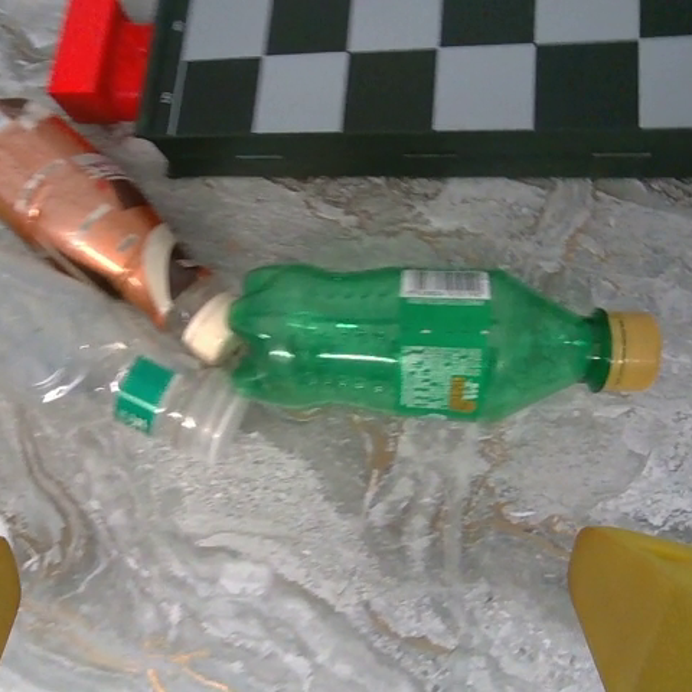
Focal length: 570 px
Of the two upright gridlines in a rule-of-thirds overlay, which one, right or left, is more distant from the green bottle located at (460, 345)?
left

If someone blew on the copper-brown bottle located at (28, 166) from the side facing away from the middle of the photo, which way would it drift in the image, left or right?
right

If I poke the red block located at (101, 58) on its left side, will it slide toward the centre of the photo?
yes

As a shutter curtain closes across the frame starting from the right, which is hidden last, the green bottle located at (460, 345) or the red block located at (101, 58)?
the red block

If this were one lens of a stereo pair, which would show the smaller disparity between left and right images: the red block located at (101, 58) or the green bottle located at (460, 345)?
the red block

